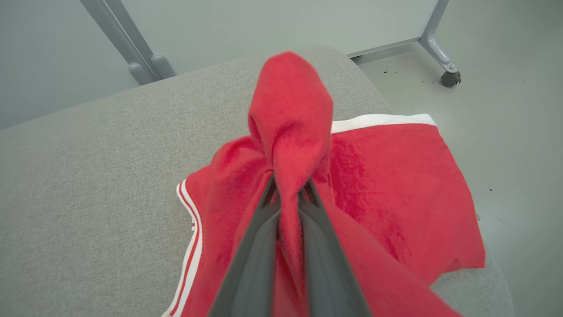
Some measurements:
How far is the garment at x=395, y=185 from where the picture was taken?
Answer:
22.0 centimetres
the depth at the surface at x=131, y=196?
Answer:
24.9 centimetres
Estimate the distance between the camera and the surface at x=447, y=135.
Answer:
63.8 centimetres
distance from the surface at x=447, y=135 to the garment at x=395, y=185?
Answer:
57.5 centimetres
The surface at x=156, y=225 vs the surface at x=402, y=36: is the first one farther from the camera? Write 1 for yes and 0 for no.
Answer:
0
In terms of distance from the camera, by what margin does the surface at x=447, y=19 exceed the surface at x=115, y=104?
Answer:
57.2 centimetres
depth from camera for the surface at x=63, y=177
Answer:
26.7 centimetres
